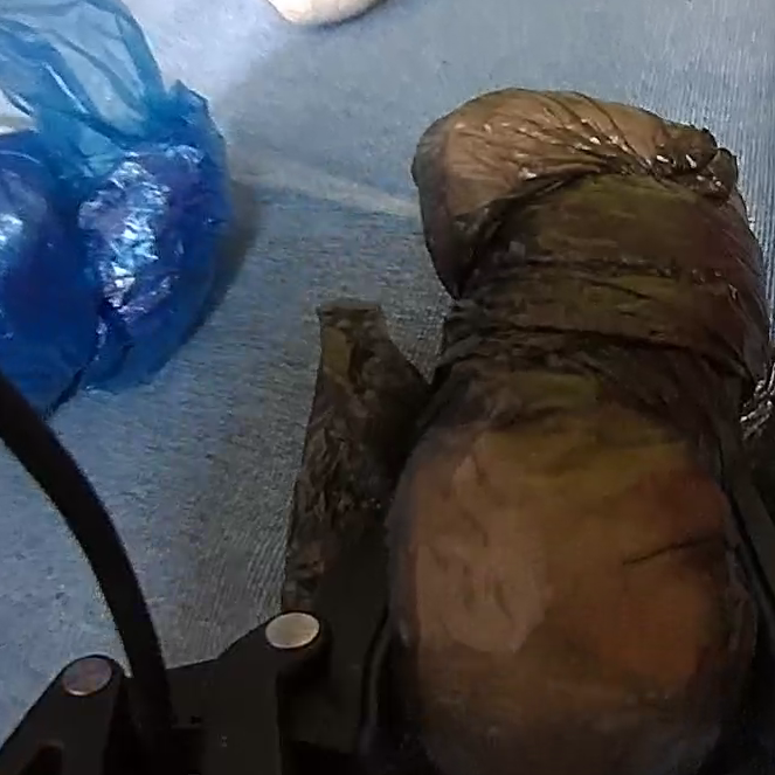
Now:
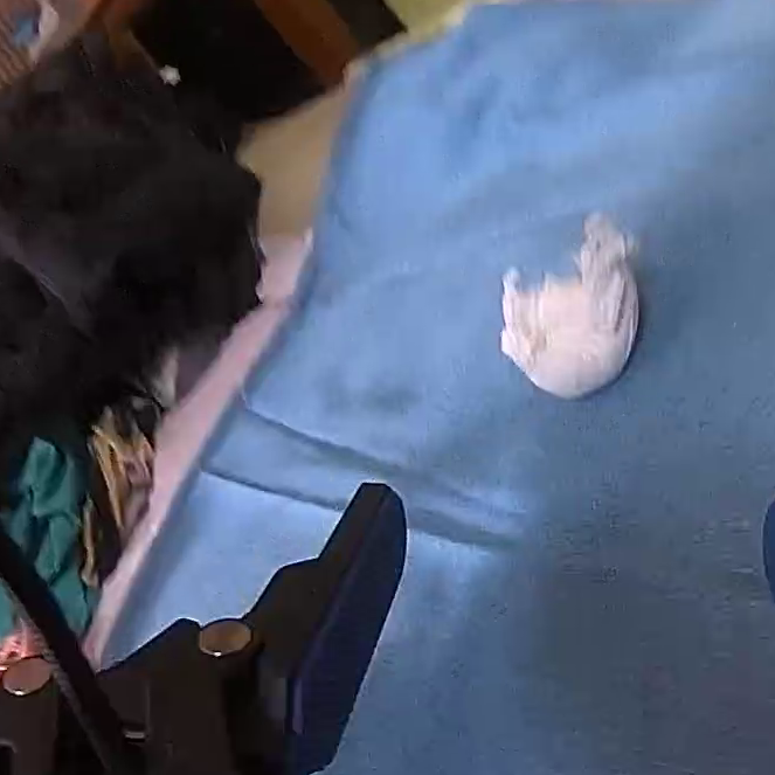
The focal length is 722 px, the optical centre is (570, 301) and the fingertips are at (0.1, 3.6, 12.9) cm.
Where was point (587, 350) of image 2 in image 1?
out of view
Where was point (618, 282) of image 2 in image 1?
out of view
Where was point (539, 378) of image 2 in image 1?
out of view
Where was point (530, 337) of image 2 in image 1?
out of view
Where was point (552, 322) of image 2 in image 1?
out of view
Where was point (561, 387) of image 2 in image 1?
[294, 7]
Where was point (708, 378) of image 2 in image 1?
[465, 28]
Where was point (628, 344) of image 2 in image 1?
out of view
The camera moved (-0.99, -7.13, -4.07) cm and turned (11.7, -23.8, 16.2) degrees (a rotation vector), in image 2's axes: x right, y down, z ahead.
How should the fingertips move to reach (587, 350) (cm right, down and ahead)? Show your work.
Match in image 1: out of view, so can't triangulate
Depth ≈ 29.3 cm
Right of the camera = (x - centre x) · depth / focal length = (587 - 570) · 29.3 / 722 = 0.7 cm
Down from the camera = (y - centre y) · depth / focal length = (350 - 301) · 29.3 / 722 = 2.0 cm
Offset = (right, down, depth) - fingertips = (0.7, 2.0, 29.3) - (0.1, 3.6, 12.9) = (0.6, -1.6, 16.4) cm
Is that point where the fingertips would close? no
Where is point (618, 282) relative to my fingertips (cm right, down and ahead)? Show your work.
Match in image 1: out of view, so can't triangulate
Depth ≈ 28.8 cm
Right of the camera = (x - centre x) · depth / focal length = (618 - 570) · 28.8 / 722 = 1.9 cm
Down from the camera = (y - centre y) · depth / focal length = (282 - 301) · 28.8 / 722 = -0.8 cm
Offset = (right, down, depth) - fingertips = (1.9, -0.8, 28.8) - (0.1, 3.6, 12.9) = (1.8, -4.4, 15.9) cm
Is that point where the fingertips would close? no
